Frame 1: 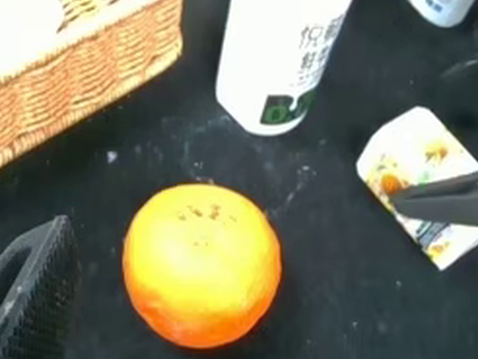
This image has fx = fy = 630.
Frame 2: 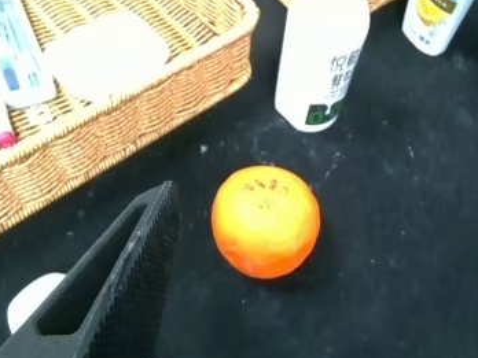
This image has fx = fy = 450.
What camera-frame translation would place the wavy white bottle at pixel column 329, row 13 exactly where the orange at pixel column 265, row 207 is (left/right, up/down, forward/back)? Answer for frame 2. Left: 1.6 inches; down: 5.0 inches; back: 0.8 inches
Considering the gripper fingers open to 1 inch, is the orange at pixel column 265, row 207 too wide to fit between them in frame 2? Yes
